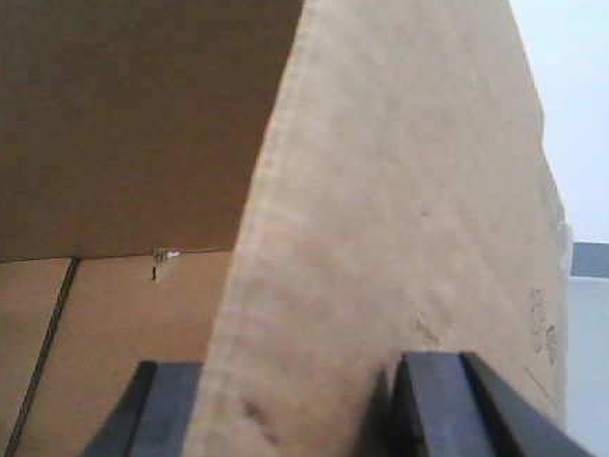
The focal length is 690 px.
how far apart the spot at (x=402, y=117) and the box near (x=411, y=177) 1.1 cm
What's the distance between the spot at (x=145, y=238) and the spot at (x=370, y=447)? 29.8 cm
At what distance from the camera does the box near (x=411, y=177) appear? 12.3 cm
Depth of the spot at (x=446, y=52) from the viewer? 13.9 cm
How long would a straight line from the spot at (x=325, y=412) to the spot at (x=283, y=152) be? 3.4 cm
